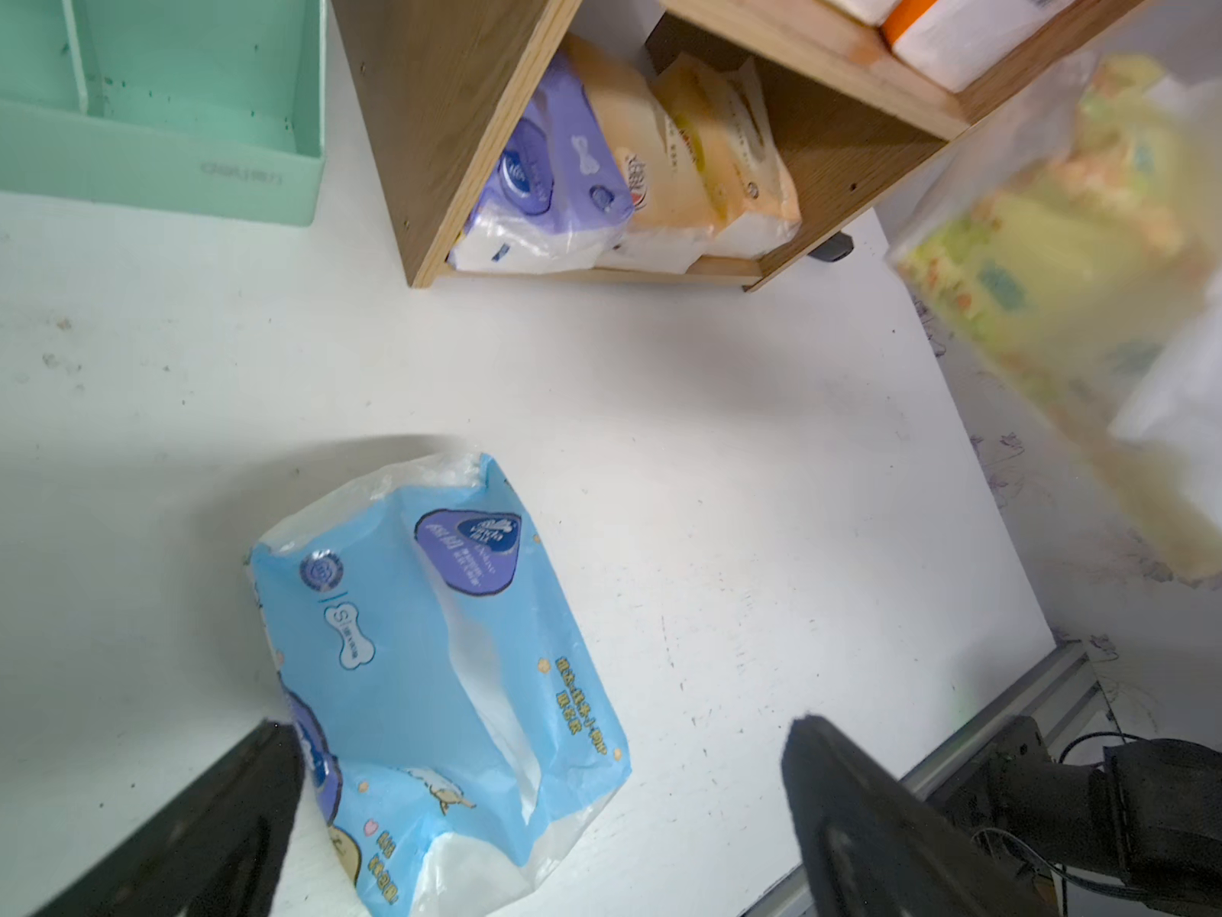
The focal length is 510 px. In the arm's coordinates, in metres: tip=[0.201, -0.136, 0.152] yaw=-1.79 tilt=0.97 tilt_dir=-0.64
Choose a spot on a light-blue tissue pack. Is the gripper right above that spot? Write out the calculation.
Light-blue tissue pack: pixel (456, 720)
Going straight down, the gripper lands at: (402, 714)
Gap right in the image ≈ 0.018 m
Gap up in the image ≈ -0.002 m
Image right, in the arm's axes = (cos(yaw), sin(yaw)) = (cos(-1.79), sin(-1.79)) = (-0.217, -0.976)
Image up, in the arm's axes = (-sin(yaw), cos(yaw)) = (0.976, -0.217)
Move = gap right × image right + gap up × image up = 0.018 × (-0.217, -0.976) + (-0.002) × (0.976, -0.217) = (-0.006, -0.017) m
New position = tip + move = (0.201, -0.136) + (-0.006, -0.017) = (0.195, -0.153) m
Length of the move = √((-0.006)² + (-0.017)²) = 0.018 m
Lined up (within 0.02 m)? 0.018 < 0.02, so yes
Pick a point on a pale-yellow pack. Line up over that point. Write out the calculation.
Pale-yellow pack: pixel (664, 240)
Going straight down, the gripper lands at: (402, 714)
Gap right in the image ≈ 0.140 m
Gap up in the image ≈ 0.253 m
Image right, in the arm's axes = (cos(yaw), sin(yaw)) = (cos(-1.79), sin(-1.79)) = (-0.217, -0.976)
Image up, in the arm's axes = (-sin(yaw), cos(yaw)) = (0.976, -0.217)
Move = gap right × image right + gap up × image up = 0.140 × (-0.217, -0.976) + 0.253 × (0.976, -0.217) = (0.217, -0.192) m
New position = tip + move = (0.201, -0.136) + (0.217, -0.192) = (0.418, -0.328) m
Length of the move = √(0.217² + (-0.192)²) = 0.290 m
Lined up to begin with (within 0.02 m)? 0.290 ≥ 0.02, so no
